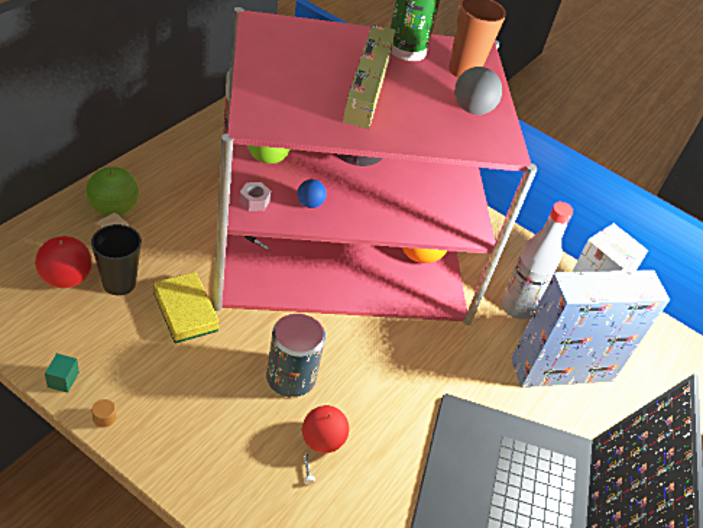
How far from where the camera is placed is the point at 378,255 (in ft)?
4.568

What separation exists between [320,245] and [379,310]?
16.4cm

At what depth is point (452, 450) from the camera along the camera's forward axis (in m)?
1.156

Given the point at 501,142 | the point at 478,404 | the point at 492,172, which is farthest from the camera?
the point at 492,172

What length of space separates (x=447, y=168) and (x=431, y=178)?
4.1 centimetres

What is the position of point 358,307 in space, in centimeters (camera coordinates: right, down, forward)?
(1.1, 6.9, 130.8)

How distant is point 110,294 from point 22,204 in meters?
0.226

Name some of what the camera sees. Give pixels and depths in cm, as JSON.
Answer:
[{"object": "nut", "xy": [253, 201], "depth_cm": 116.8}, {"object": "ball", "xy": [478, 90], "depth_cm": 109.5}, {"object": "box", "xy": [369, 77], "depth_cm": 108.9}, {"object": "cup", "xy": [117, 269], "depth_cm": 120.9}]

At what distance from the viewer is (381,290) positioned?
1341 mm

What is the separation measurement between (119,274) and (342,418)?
39.7cm

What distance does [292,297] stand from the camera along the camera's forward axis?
130.2 cm

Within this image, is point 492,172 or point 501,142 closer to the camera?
point 501,142

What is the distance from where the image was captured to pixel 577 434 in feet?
4.003

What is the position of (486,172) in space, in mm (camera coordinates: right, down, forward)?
(273, -183, 1622)

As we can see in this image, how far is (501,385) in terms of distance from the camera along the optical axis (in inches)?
49.59

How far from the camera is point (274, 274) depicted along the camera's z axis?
1328 mm

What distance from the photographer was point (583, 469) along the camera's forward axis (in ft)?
3.829
